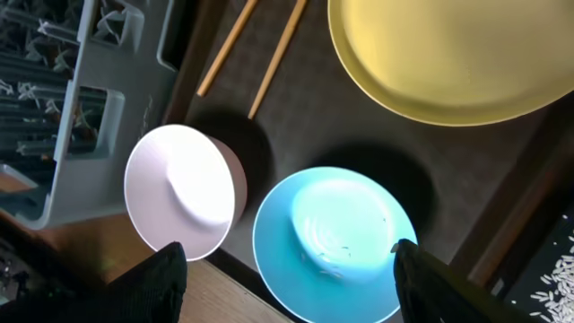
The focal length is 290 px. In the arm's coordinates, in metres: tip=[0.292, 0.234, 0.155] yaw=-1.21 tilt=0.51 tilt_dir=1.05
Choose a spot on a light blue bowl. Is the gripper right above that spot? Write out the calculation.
Light blue bowl: pixel (332, 221)
Spot straight below the gripper: (348, 196)
Offset right in the picture ≈ -0.014 m
Offset up in the picture ≈ -0.023 m
Picture right, in the arm's axes = (cos(yaw), sin(yaw)) = (cos(-1.21), sin(-1.21)) = (0.353, -0.936)
Picture up, in the arm's axes = (-sin(yaw), cos(yaw)) = (0.936, 0.353)
Move = offset right × picture right + offset up × picture up = -0.014 × (0.353, -0.936) + (-0.023) × (0.936, 0.353) = (-0.026, 0.005) m
Goal = tip + move = (0.292, 0.234) + (-0.026, 0.005) = (0.266, 0.239) m
Distance to move = √((-0.026)² + 0.005²) = 0.026 m
Lined up (within 0.02 m)? 0.026 ≥ 0.02, so no
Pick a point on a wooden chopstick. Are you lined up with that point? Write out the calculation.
Wooden chopstick: pixel (283, 37)
Spot straight below the gripper: (348, 196)
Offset right in the picture ≈ -0.058 m
Offset up in the picture ≈ 0.136 m
Picture right, in the arm's axes = (cos(yaw), sin(yaw)) = (cos(-1.21), sin(-1.21)) = (0.353, -0.936)
Picture up, in the arm's axes = (-sin(yaw), cos(yaw)) = (0.936, 0.353)
Move = offset right × picture right + offset up × picture up = -0.058 × (0.353, -0.936) + 0.136 × (0.936, 0.353) = (0.107, 0.102) m
Goal = tip + move = (0.292, 0.234) + (0.107, 0.102) = (0.399, 0.336) m
Distance to move = √(0.107² + 0.102²) = 0.148 m
Lined up (within 0.02 m)? 0.148 ≥ 0.02, so no
